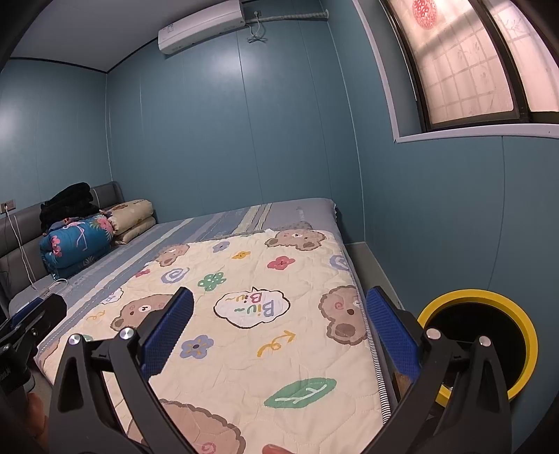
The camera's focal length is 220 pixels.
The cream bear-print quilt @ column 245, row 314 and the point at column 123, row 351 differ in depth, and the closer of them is the point at column 123, row 351.
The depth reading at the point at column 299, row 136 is 65.9 in.
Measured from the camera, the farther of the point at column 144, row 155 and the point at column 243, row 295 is the point at column 144, row 155.
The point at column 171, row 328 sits 3.3 in from the camera.
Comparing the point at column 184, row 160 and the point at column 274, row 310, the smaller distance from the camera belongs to the point at column 274, row 310.
